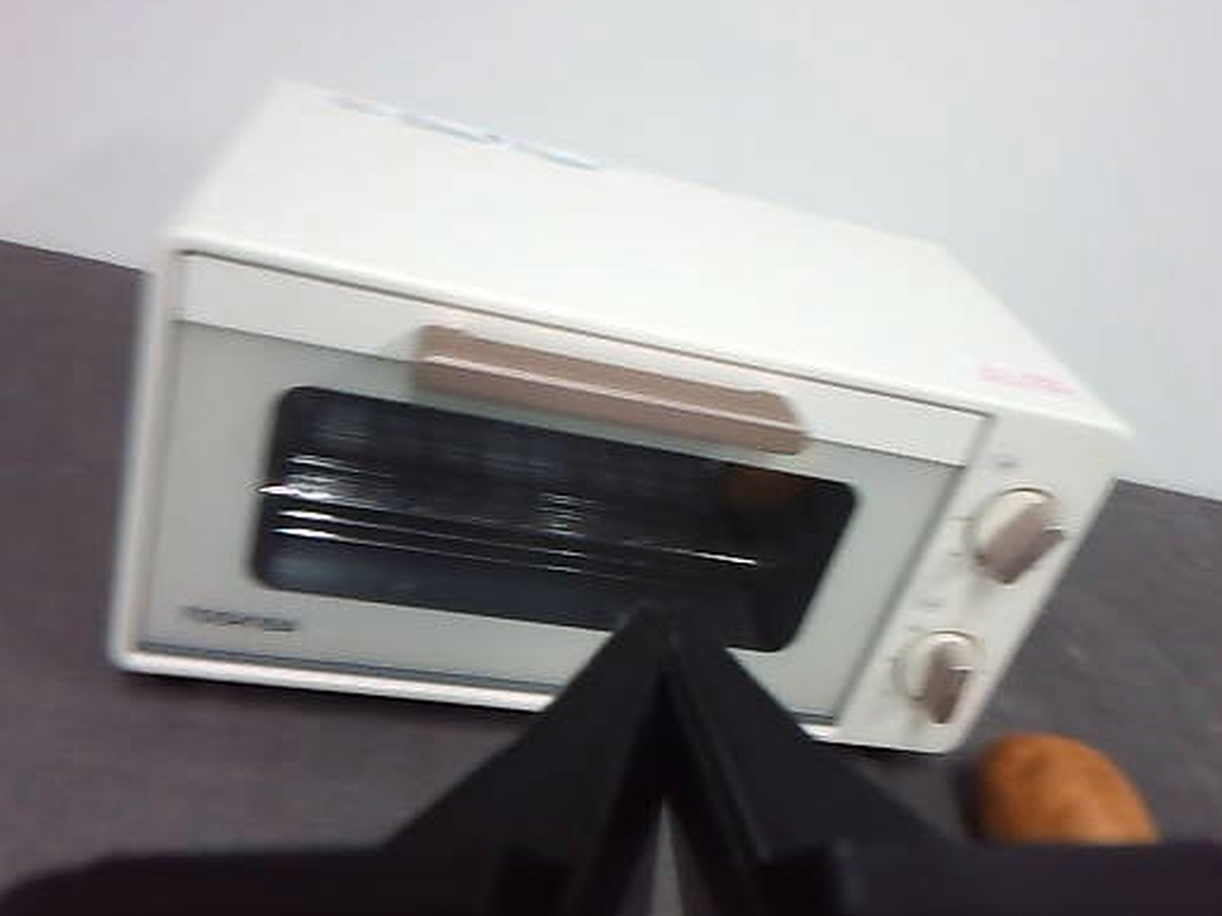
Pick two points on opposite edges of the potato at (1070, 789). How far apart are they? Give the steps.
Actual size ≈ 7.1 cm
Endpoints: (969, 789), (1137, 789)
Size in pixels = 1137 − 969 = 168 px
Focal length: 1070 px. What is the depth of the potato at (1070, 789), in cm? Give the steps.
Distance = focal length × actual size ÷ size in pixels = 1070 × 7.1 ÷ 168 = 45.2 cm
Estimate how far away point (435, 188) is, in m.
0.430
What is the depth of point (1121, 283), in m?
0.849
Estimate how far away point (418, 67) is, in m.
0.706
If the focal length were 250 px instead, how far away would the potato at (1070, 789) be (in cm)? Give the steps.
Distance = focal length × actual size ÷ size in pixels = 250 × 7.1 ÷ 168 = 10.6 cm
